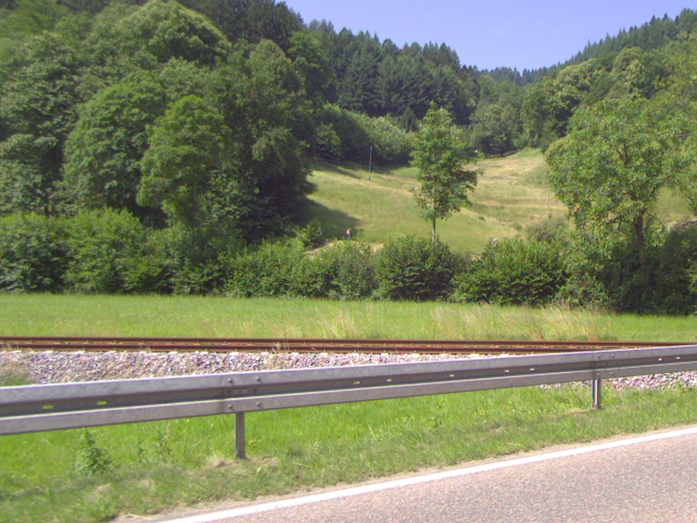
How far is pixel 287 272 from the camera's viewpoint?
43497 mm

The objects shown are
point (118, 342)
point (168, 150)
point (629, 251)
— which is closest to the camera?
point (118, 342)

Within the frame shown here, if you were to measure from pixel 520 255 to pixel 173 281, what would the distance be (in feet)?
81.9

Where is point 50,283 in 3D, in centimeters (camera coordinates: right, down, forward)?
(-2158, 160, 4802)

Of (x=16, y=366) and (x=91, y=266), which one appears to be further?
(x=91, y=266)

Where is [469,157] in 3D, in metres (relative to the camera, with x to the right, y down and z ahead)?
(7.89, -6.46, 38.89)

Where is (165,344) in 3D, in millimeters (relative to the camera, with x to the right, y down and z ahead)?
(-3939, 1766, 13961)

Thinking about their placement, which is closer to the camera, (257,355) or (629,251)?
(257,355)

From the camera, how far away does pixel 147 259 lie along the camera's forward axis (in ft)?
155

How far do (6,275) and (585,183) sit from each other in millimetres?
40738

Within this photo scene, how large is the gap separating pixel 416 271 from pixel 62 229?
28053 millimetres

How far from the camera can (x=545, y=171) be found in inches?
1370

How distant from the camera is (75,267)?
48262mm

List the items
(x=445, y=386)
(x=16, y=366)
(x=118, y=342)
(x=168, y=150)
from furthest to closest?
(x=168, y=150) → (x=118, y=342) → (x=16, y=366) → (x=445, y=386)

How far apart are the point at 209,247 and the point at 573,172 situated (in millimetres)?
26947

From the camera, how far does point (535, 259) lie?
123 ft

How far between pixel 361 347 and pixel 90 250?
39.4 meters

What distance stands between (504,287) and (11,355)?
99.1 feet

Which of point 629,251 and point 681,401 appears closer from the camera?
point 681,401

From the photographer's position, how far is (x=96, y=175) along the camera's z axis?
260ft

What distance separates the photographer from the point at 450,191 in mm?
38922

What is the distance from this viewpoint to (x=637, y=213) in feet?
112

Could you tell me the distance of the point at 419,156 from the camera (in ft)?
129
